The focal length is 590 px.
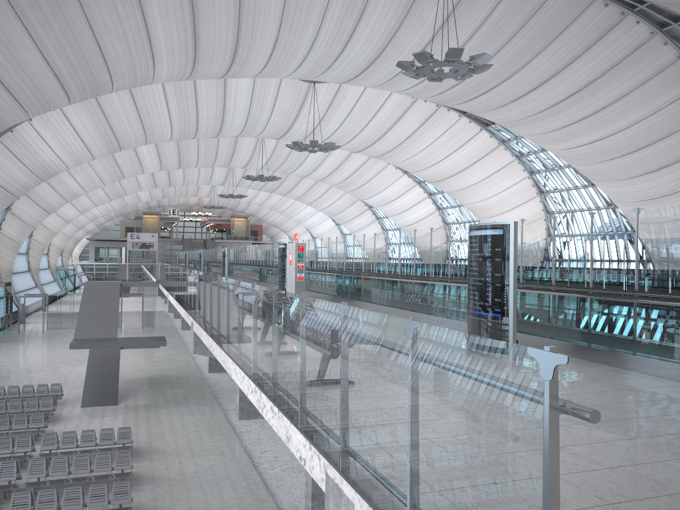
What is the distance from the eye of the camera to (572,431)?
466cm

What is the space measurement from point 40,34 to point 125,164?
38221 mm

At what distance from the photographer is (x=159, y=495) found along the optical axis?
15.6 meters

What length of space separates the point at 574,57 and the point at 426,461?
3318cm

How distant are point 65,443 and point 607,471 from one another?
18.5m

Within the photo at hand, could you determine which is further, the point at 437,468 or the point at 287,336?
the point at 287,336

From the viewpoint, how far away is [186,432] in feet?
69.6

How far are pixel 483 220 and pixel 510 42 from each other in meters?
29.7

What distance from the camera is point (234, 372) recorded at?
761cm

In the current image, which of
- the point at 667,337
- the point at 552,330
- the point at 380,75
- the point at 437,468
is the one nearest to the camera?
the point at 437,468

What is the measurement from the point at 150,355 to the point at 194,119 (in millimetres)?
18277

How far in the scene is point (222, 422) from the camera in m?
22.5

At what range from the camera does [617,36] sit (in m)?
30.1

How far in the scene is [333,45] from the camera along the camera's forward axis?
98.1 feet

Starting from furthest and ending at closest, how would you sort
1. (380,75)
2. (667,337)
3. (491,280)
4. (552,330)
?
1. (380,75)
2. (552,330)
3. (491,280)
4. (667,337)

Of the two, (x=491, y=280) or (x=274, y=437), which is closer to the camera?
(x=491, y=280)

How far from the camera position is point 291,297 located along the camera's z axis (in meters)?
4.89

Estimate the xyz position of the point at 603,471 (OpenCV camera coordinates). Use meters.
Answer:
(1.68, 1.39, 3.77)

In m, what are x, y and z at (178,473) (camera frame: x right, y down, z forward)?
(-4.73, 6.38, 17.21)

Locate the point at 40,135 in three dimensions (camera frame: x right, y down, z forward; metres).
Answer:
(-20.26, -8.05, 39.79)

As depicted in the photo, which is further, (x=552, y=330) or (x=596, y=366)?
(x=552, y=330)

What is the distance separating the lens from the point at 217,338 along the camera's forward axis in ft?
29.9

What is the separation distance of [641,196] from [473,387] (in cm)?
4257
